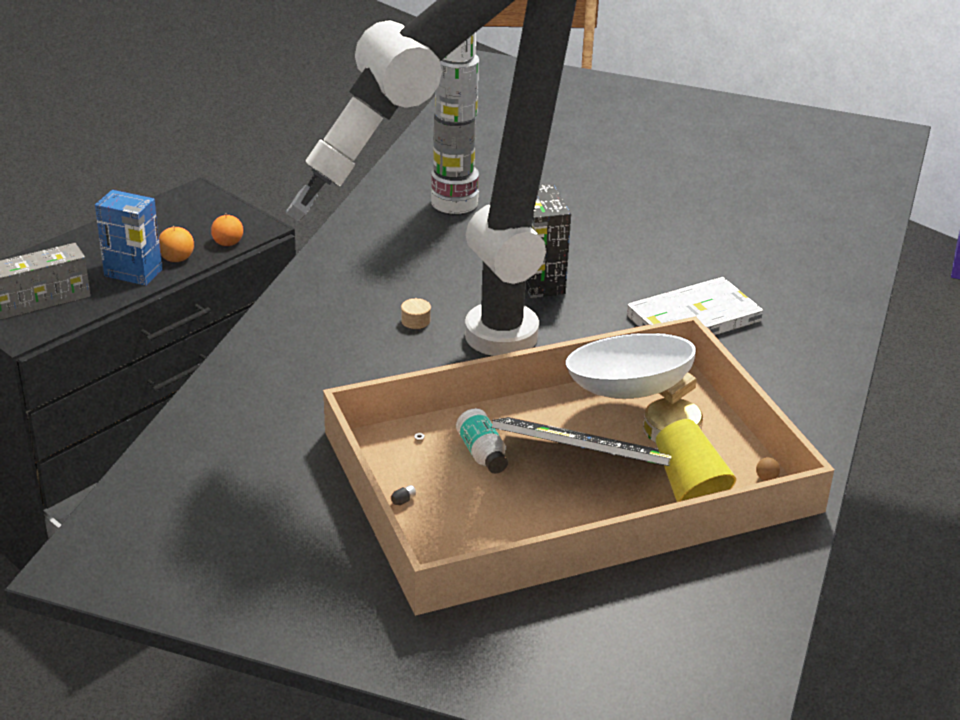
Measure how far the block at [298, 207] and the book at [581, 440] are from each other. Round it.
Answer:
0.5 m
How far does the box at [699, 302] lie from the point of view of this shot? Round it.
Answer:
2.5 m
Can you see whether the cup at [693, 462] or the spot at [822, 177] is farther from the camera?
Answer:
the spot at [822, 177]
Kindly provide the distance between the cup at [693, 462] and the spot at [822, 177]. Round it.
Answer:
1.1 m
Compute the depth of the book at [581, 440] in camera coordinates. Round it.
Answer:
2.1 m
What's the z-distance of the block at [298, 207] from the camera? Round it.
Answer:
2.1 m
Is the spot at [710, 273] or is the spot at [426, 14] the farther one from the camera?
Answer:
the spot at [710, 273]
